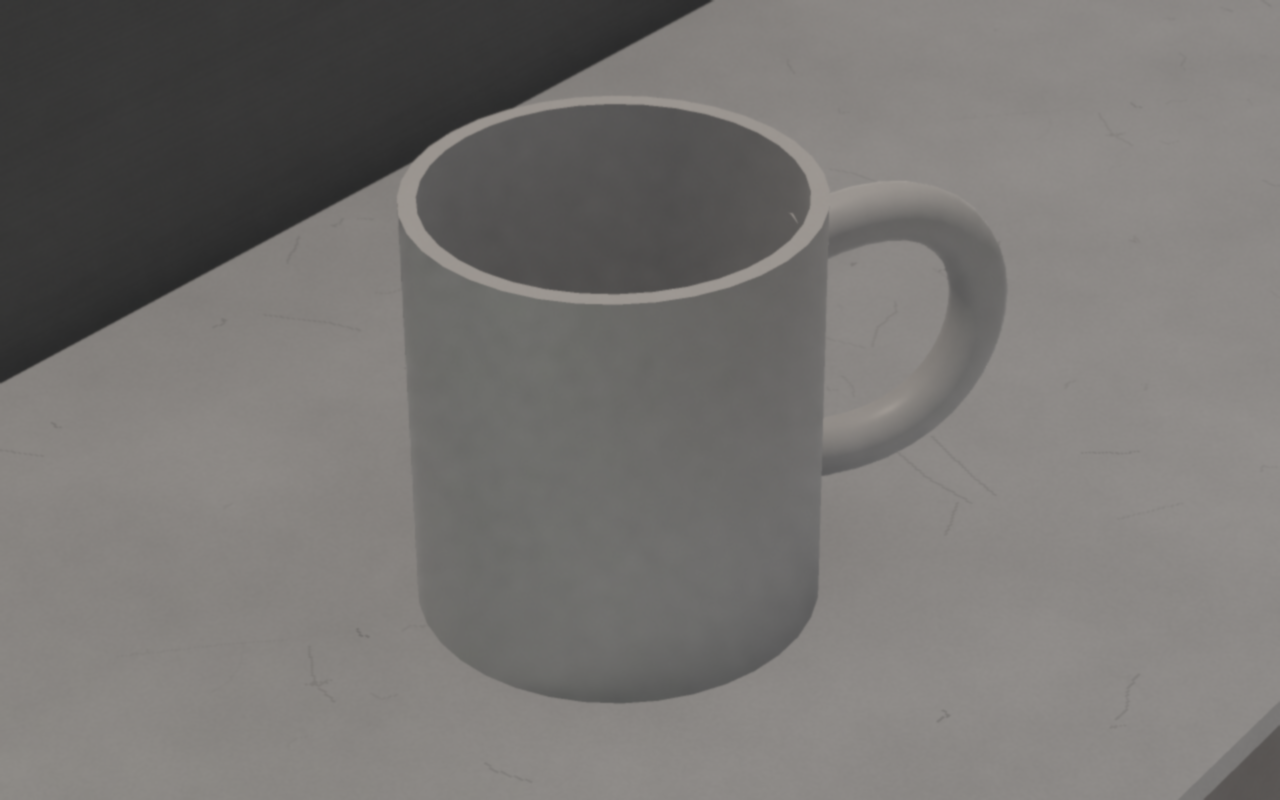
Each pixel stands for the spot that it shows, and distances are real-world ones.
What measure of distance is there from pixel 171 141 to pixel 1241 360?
0.687ft

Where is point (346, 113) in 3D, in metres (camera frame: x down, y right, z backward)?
(-0.059, -0.060, -0.652)

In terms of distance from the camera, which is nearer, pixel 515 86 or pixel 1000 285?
pixel 1000 285

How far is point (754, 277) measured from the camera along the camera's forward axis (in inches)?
19.01

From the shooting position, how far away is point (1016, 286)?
62.9 cm

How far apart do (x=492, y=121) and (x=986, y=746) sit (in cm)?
13.0

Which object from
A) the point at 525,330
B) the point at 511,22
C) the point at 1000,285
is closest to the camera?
the point at 525,330

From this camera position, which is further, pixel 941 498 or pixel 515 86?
pixel 515 86

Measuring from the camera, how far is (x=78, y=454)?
58.0cm

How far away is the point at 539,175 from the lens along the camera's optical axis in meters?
0.54

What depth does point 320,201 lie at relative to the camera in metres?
0.66

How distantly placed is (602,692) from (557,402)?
0.06m

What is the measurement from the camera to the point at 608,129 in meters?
0.53

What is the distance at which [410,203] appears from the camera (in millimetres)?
503

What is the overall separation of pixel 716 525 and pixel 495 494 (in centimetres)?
3.5

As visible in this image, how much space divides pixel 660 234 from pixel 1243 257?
150 mm

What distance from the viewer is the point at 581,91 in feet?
2.30

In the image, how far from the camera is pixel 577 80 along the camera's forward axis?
70.6cm

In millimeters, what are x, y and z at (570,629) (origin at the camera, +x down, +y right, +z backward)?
(37, -11, -510)

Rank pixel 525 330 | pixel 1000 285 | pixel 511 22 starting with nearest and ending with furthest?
pixel 525 330
pixel 1000 285
pixel 511 22

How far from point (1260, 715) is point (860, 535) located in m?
0.08

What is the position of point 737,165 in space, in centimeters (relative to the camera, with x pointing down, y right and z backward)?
(-3.9, 1.6, -52.9)
